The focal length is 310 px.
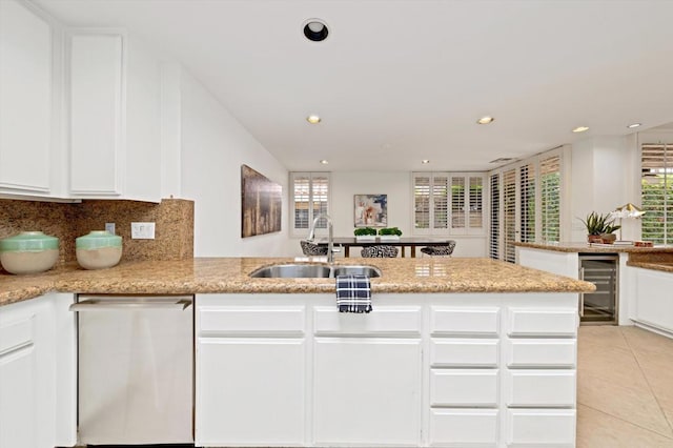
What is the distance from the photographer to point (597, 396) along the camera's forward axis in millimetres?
2029

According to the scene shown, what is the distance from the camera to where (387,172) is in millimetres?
7684

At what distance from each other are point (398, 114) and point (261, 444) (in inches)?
125

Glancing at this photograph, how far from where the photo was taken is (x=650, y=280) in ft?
10.2

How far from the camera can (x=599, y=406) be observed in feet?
6.32

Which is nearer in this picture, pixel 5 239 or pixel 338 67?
pixel 5 239

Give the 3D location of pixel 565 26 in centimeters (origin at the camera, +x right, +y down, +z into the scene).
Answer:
(139, -120, 186)

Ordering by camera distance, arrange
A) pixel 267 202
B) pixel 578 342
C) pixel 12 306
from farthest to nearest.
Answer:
pixel 267 202 > pixel 578 342 > pixel 12 306

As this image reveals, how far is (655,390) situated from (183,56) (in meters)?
4.03

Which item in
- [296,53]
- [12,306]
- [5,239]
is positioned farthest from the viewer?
[296,53]

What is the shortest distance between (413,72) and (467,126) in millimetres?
1818

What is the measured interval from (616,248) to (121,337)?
4466mm

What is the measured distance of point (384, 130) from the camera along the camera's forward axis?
410cm

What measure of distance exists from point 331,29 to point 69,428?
2.53 m

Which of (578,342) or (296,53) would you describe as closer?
(296,53)

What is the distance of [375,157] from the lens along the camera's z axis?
19.1 feet

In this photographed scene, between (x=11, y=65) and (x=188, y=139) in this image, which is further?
(x=188, y=139)

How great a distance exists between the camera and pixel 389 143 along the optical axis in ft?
15.7

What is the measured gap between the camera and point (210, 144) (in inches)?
109

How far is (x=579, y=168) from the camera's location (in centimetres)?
462

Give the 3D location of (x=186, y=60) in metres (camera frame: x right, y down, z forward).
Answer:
(-1.09, -1.19, 2.22)

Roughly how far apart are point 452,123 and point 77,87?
3576 mm

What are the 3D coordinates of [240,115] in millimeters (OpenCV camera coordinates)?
(-1072, -1212, 3402)
